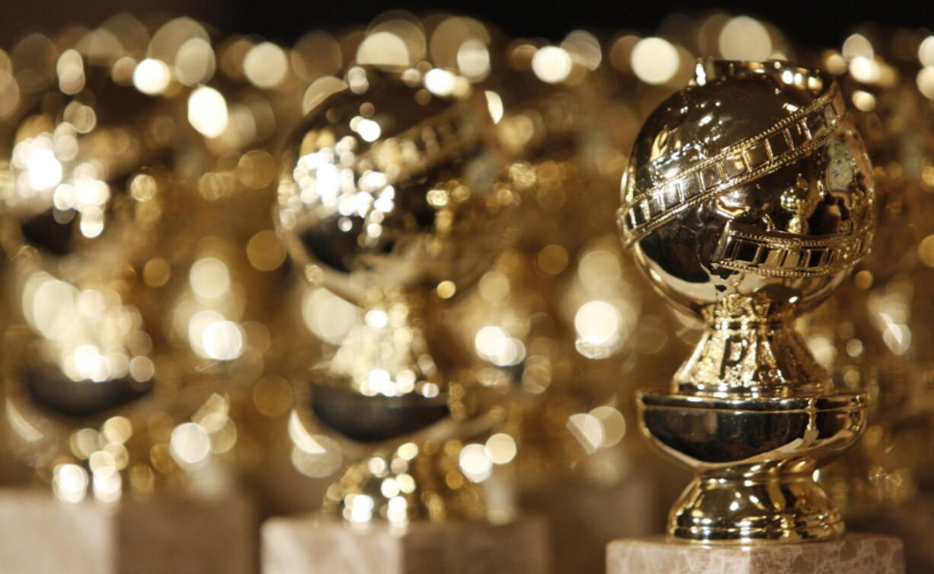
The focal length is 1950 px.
Distance of the golden globe statuette at [746, 277] from the lens? A rough figure will do.
Around 68 centimeters
